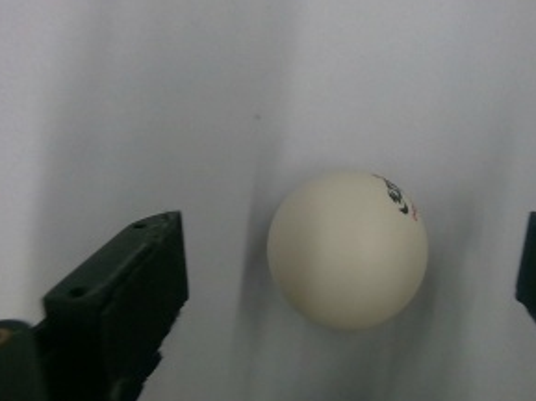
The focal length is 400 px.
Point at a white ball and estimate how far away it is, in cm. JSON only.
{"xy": [347, 253], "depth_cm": 8.9}
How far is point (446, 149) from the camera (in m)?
0.123
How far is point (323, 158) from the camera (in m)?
0.125
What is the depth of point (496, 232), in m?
0.124
